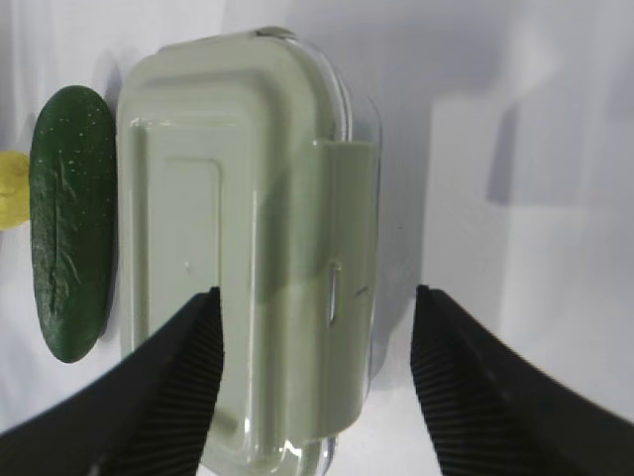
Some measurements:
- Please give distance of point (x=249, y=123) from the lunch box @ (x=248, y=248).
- About 0.034 m apart.
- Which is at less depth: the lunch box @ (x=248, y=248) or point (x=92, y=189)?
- Closer: the lunch box @ (x=248, y=248)
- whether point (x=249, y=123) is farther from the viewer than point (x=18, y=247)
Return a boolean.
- false
